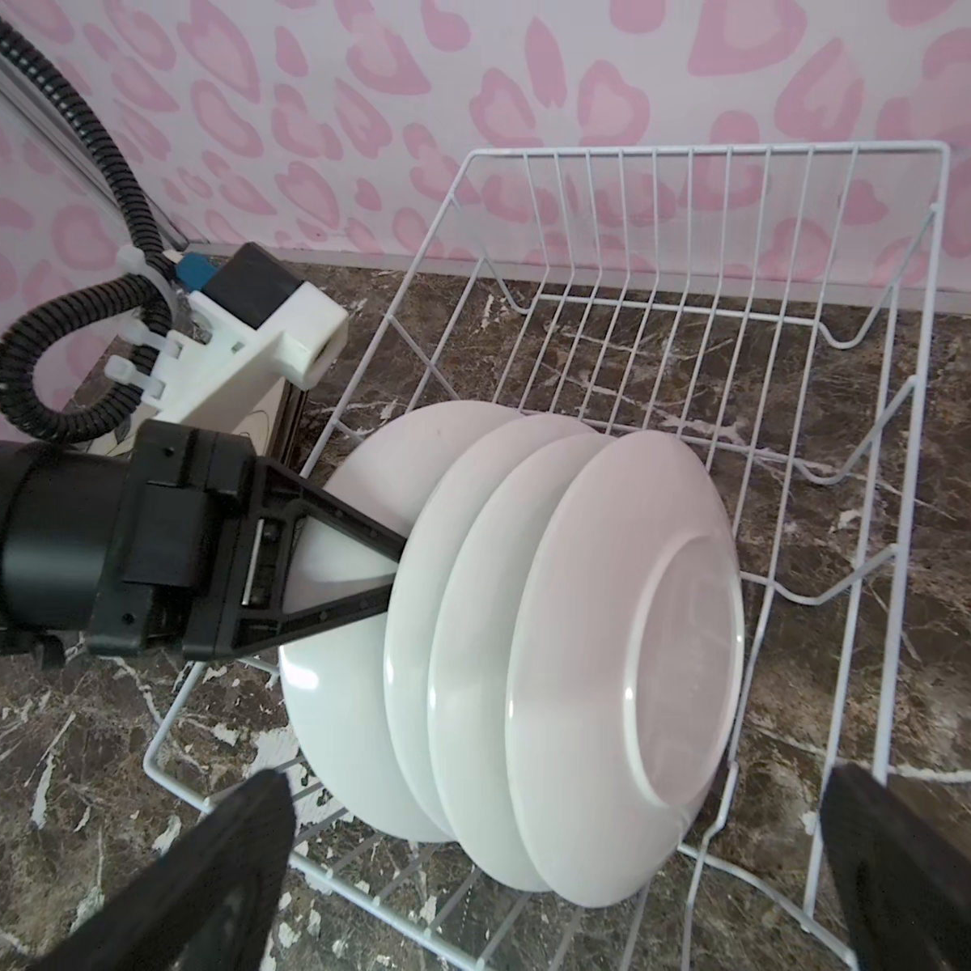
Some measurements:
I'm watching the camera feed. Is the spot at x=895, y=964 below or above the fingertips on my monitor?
below

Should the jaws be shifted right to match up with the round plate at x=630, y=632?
yes

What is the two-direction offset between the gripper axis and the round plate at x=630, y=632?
2.9 cm right; 5.4 cm down

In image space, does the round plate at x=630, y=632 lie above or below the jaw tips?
above

